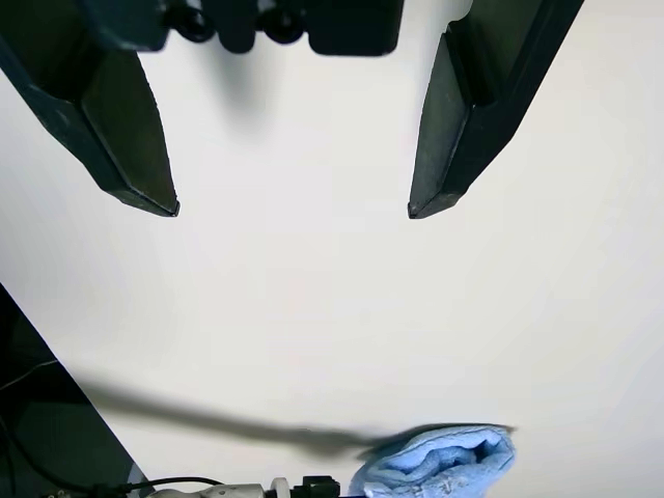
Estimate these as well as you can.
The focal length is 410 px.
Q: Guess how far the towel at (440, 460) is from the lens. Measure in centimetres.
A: 39.6 centimetres.
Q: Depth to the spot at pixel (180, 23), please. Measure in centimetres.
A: 6.3 centimetres.
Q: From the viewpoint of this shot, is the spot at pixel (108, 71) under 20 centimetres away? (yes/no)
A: Yes.
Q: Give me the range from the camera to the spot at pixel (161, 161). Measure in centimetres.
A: 10.9 centimetres.
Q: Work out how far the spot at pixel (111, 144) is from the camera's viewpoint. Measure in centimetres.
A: 8.4 centimetres.
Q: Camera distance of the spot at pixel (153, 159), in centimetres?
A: 10.4 centimetres.
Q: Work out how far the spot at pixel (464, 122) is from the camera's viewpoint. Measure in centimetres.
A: 7.3 centimetres.
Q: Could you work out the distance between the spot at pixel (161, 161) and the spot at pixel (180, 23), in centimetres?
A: 5.3 centimetres.
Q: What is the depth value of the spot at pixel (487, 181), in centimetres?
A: 19.6 centimetres.
